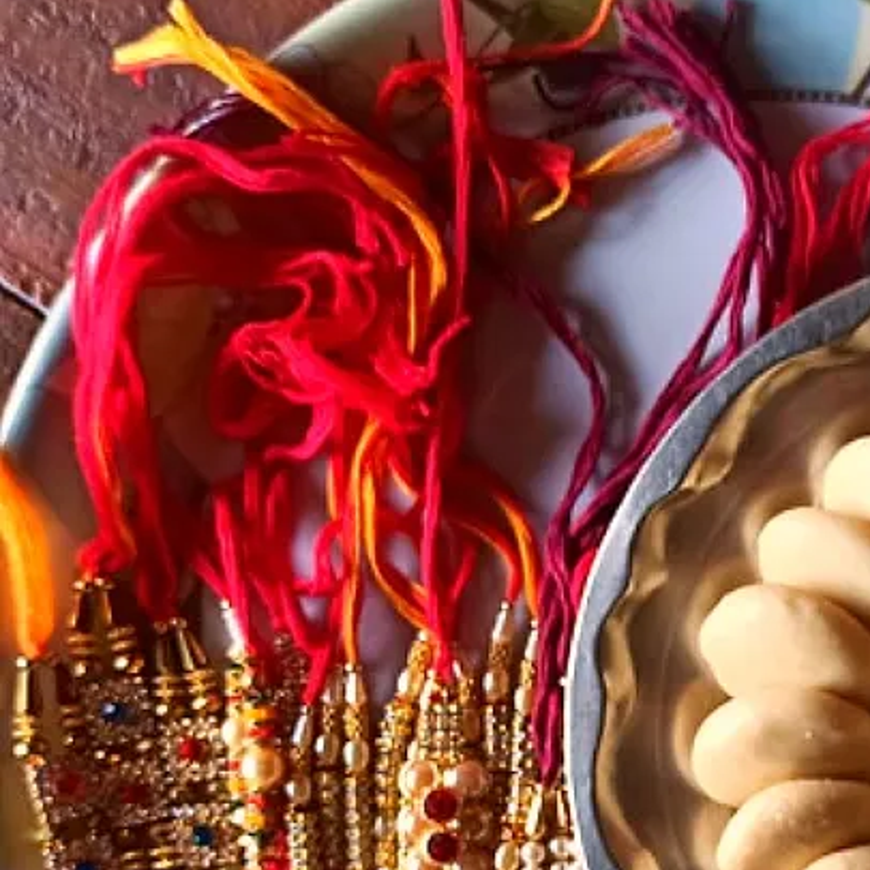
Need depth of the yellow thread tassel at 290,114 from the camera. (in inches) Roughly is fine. Somewhere near 19 inches.
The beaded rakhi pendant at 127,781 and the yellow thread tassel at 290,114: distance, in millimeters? roughly 124 millimeters
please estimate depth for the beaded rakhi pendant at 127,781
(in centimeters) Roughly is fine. Looks like 50 centimeters.
